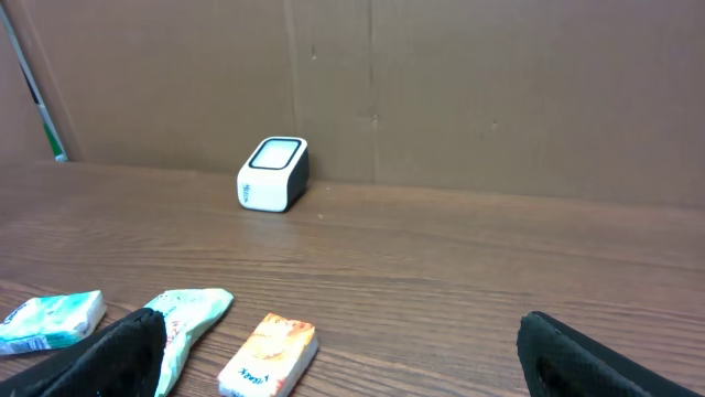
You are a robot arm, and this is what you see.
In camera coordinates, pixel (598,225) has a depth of 48.4 centimeters.
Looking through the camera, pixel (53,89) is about 84.1 centimeters away.
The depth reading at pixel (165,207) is 60.6 centimeters.
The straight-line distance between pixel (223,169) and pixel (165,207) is 18.2 centimeters.
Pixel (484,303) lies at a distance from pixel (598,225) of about 24.9 centimeters.
